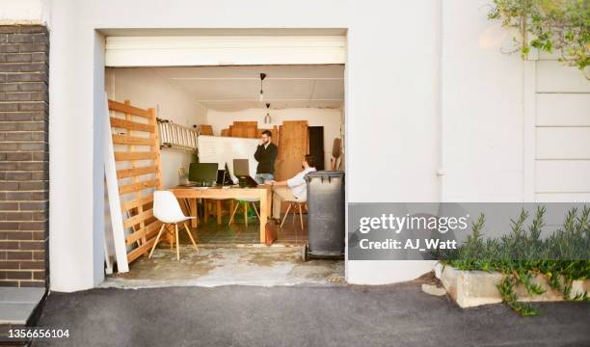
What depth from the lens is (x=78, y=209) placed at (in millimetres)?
3912

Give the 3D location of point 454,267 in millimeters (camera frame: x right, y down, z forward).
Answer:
(1532, 903, 3658)

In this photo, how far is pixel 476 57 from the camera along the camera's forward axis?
3.99 metres

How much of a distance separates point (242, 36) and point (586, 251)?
403 centimetres

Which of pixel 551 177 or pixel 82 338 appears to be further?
pixel 551 177

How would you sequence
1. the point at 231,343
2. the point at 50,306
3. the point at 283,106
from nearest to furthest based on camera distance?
the point at 231,343
the point at 50,306
the point at 283,106

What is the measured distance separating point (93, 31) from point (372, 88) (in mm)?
2940

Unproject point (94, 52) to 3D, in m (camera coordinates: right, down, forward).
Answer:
(-2.05, -1.24, 3.91)

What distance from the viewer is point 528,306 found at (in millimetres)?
3236

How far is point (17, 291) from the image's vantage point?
364 cm

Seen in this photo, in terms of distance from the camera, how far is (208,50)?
4230 mm

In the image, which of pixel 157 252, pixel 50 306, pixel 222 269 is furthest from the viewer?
pixel 157 252

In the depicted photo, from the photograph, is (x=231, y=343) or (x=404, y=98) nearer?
(x=231, y=343)

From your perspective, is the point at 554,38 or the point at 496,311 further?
the point at 554,38

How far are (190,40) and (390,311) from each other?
3469 mm

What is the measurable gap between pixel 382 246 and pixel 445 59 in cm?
208

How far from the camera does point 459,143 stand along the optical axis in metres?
3.99

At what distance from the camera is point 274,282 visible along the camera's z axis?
13.2 feet

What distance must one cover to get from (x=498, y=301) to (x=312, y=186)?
2.41 meters

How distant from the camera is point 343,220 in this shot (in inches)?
192

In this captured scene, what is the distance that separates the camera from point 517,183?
3998 mm

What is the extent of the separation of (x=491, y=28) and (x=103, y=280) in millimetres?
4933

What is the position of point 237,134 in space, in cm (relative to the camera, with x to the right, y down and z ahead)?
(-158, -108, 1050)
